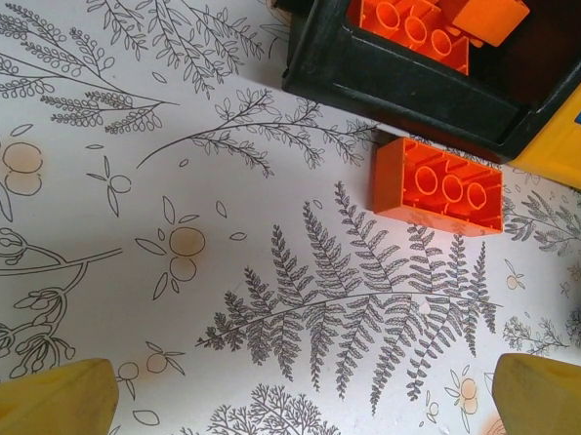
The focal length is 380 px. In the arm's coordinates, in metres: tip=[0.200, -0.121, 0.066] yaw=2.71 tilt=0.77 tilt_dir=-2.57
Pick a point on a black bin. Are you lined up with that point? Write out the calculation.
Black bin: pixel (392, 93)
Going straight down, the gripper lands at: (235, 349)
Gap right in the picture ≈ 0.048 m
Gap up in the picture ≈ 0.096 m
Picture right, in the arm's axes = (cos(yaw), sin(yaw)) = (cos(2.71), sin(2.71)) = (-0.908, 0.418)
Picture up, in the arm's axes = (-sin(yaw), cos(yaw)) = (-0.418, -0.908)
Move = gap right × picture right + gap up × picture up = 0.048 × (-0.908, 0.418) + 0.096 × (-0.418, -0.908) = (-0.084, -0.067) m
Goal = tip + move = (0.200, -0.121) + (-0.084, -0.067) = (0.116, -0.188) m
Length of the move = √((-0.084)² + (-0.067)²) = 0.107 m
Lined up (within 0.02 m)? 0.107 ≥ 0.02, so no
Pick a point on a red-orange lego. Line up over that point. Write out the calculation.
Red-orange lego: pixel (437, 187)
Going straight down, the gripper lands at: (235, 349)
Gap right in the picture ≈ 0.088 m
Gap up in the picture ≈ 0.068 m
Picture right, in the arm's axes = (cos(yaw), sin(yaw)) = (cos(2.71), sin(2.71)) = (-0.908, 0.418)
Picture up, in the arm's axes = (-sin(yaw), cos(yaw)) = (-0.418, -0.908)
Move = gap right × picture right + gap up × picture up = 0.088 × (-0.908, 0.418) + 0.068 × (-0.418, -0.908) = (-0.108, -0.025) m
Goal = tip + move = (0.200, -0.121) + (-0.108, -0.025) = (0.092, -0.146) m
Length of the move = √((-0.108)² + (-0.025)²) = 0.111 m
Lined up before moving (within 0.02 m)? 0.111 ≥ 0.02, so no
